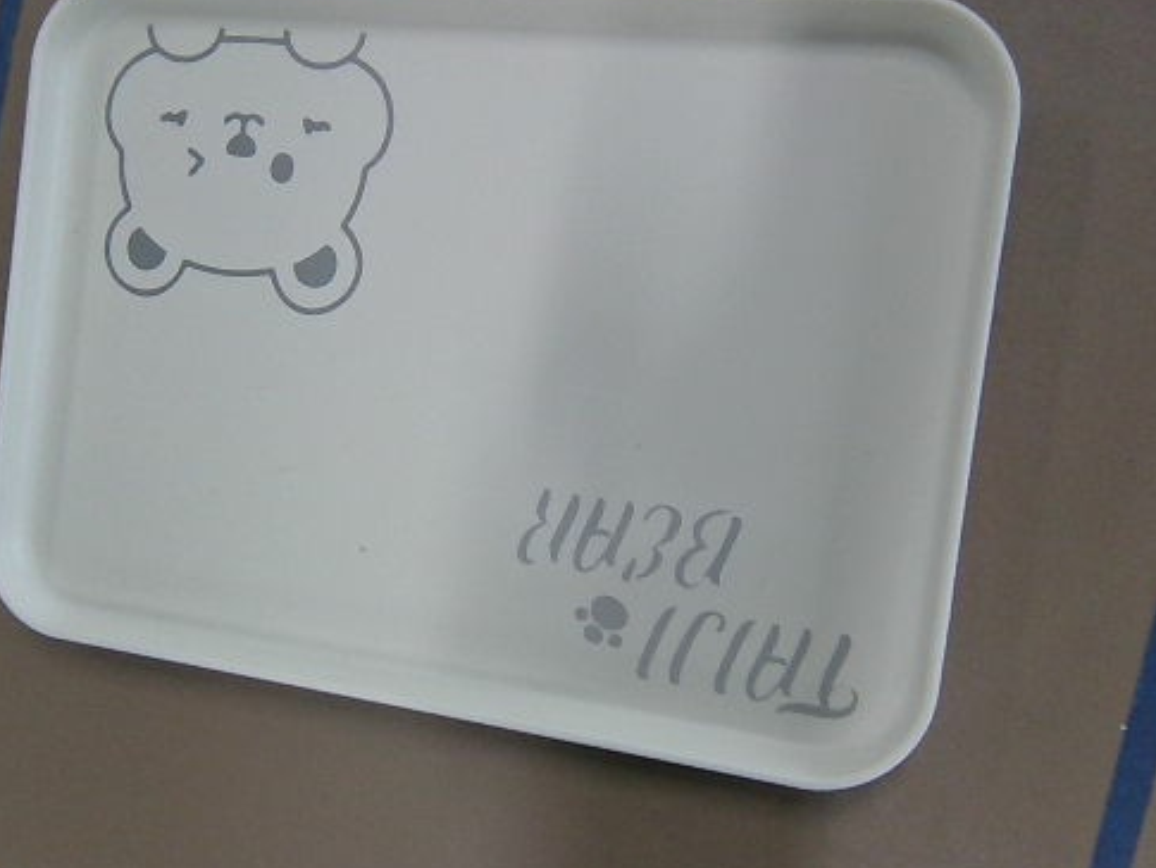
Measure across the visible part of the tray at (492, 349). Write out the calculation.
Actual span ~ 30.8 cm
Opposite edges: (10, 284), (975, 404)
Apparent span = sqrt((975 - 10)**2 + (404 - 284)**2) = 972 px
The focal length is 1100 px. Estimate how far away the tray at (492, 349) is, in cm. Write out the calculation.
Distance = focal length * actual span / apparent span = 1100 * 30.8 / 972 = 34.9 cm
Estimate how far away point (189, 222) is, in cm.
36.5
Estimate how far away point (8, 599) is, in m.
0.371
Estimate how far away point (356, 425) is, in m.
0.352
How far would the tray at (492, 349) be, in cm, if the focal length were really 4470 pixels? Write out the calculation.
Distance = focal length * actual span / apparent span = 4470 * 30.8 / 972 = 141.6 cm
